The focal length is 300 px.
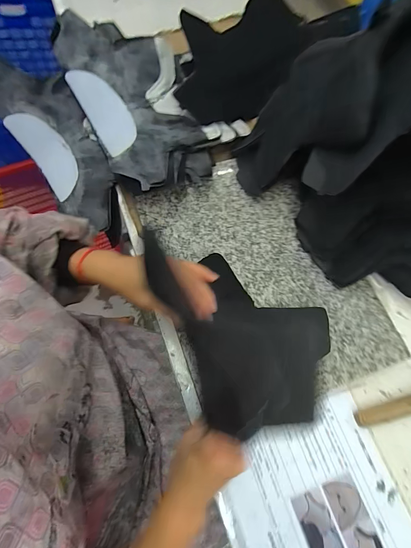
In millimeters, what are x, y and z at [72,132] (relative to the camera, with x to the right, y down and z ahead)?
(-238, -252, 547)

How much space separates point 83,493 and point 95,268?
25.8 centimetres

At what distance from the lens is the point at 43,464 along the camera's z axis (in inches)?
9.66

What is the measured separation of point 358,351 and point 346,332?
28mm

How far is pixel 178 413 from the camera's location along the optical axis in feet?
1.62

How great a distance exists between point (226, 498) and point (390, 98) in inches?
19.36

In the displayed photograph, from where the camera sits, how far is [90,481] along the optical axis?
344 mm

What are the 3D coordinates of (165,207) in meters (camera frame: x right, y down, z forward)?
(-0.062, -0.104, 0.474)

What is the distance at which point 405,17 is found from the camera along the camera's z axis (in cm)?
30.7

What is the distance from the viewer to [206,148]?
1.664 ft

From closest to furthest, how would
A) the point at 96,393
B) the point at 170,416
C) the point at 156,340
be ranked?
the point at 96,393 → the point at 170,416 → the point at 156,340

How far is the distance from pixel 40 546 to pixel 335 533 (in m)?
0.33

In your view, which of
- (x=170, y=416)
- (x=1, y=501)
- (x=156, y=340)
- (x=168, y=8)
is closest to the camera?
(x=1, y=501)

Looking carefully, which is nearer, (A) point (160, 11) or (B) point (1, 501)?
(B) point (1, 501)

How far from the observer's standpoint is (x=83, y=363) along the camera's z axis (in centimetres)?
31.9

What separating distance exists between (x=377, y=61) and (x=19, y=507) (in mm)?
481

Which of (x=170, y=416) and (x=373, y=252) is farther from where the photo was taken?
(x=170, y=416)

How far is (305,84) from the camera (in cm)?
42.4

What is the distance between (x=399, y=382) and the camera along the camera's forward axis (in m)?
0.42

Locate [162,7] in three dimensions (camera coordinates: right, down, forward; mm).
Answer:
(-107, -661, 761)

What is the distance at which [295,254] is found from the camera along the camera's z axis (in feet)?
1.51

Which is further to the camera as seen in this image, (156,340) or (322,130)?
(156,340)

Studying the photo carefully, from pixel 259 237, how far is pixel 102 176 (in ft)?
0.91
